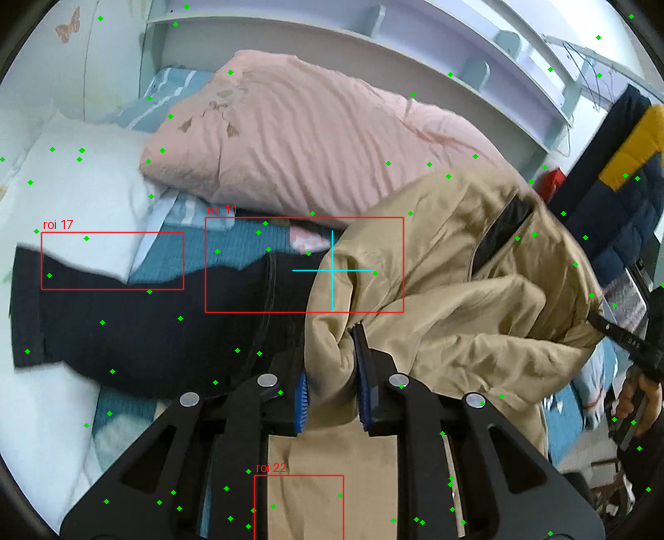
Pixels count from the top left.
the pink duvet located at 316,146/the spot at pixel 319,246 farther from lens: The spot at pixel 319,246.
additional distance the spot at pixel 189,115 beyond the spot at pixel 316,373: 8 in.
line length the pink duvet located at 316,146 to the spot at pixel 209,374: 13 in.
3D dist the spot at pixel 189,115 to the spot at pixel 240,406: 15 in.
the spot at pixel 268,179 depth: 13 in.
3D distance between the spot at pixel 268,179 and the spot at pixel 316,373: 12 in.
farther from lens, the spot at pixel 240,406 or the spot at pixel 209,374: The spot at pixel 209,374.
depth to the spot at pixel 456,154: 17 in.
